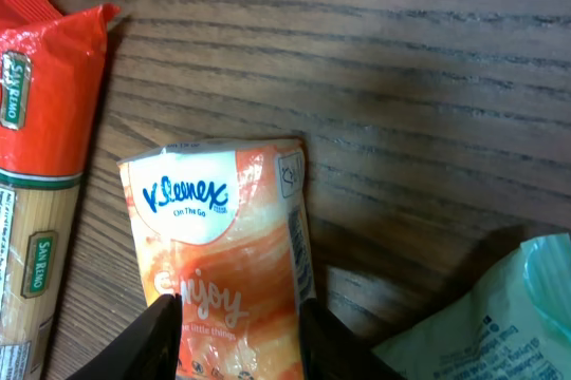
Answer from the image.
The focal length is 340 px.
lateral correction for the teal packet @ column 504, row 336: right
